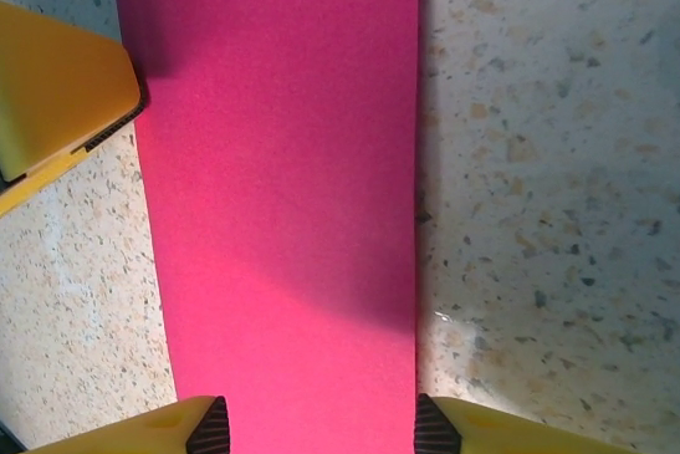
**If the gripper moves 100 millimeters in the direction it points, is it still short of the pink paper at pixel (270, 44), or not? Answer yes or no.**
no

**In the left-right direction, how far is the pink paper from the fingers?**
left by 12 millimeters

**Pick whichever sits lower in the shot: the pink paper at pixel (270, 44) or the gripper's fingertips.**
the gripper's fingertips

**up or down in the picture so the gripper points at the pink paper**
up

